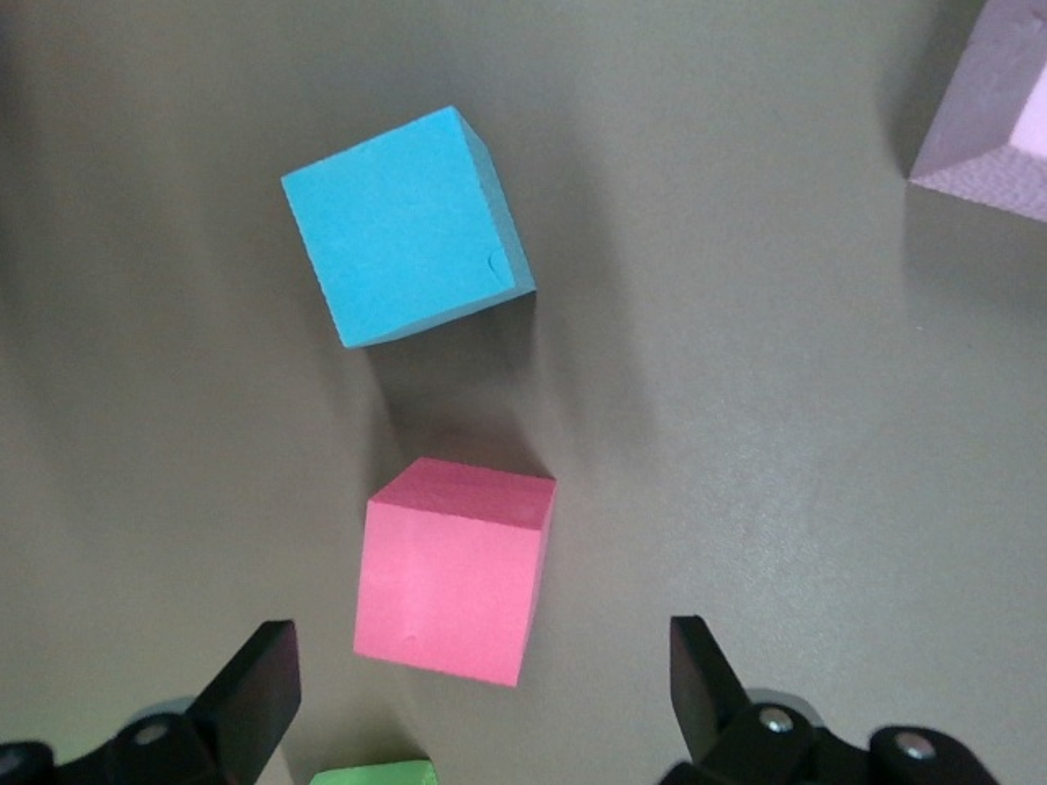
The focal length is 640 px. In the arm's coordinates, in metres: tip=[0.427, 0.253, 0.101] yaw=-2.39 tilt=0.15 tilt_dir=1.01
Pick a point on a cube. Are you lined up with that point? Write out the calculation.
Cube: at (455, 532)
Where the gripper would land: (513, 554)
Error right in the picture ≈ -0.019 m
Error up in the picture ≈ 0.007 m
Picture right, in the arm's axes = (cos(yaw), sin(yaw)) = (cos(-2.39), sin(-2.39)) = (-0.731, -0.683)
Picture up, in the arm's axes = (-sin(yaw), cos(yaw)) = (0.683, -0.731)
Move = error right × picture right + error up × picture up = -0.019 × (-0.731, -0.683) + 0.007 × (0.683, -0.731) = (0.019, 0.008) m
Goal = tip + move = (0.427, 0.253) + (0.019, 0.008) = (0.446, 0.261) m
Distance to move = √(0.019² + 0.008²) = 0.021 m
Lined up (within 0.02 m)? 0.021 ≥ 0.02, so no
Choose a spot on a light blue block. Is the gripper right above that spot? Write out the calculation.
Light blue block: at (404, 221)
Where the gripper would land: (513, 554)
Error right in the picture ≈ -0.033 m
Error up in the picture ≈ 0.109 m
Picture right, in the arm's axes = (cos(yaw), sin(yaw)) = (cos(-2.39), sin(-2.39)) = (-0.731, -0.683)
Picture up, in the arm's axes = (-sin(yaw), cos(yaw)) = (0.683, -0.731)
Move = error right × picture right + error up × picture up = -0.033 × (-0.731, -0.683) + 0.109 × (0.683, -0.731) = (0.099, -0.057) m
Goal = tip + move = (0.427, 0.253) + (0.099, -0.057) = (0.526, 0.196) m
Distance to move = √(0.099² + (-0.057)²) = 0.114 m
Lined up (within 0.02 m)? 0.114 ≥ 0.02, so no
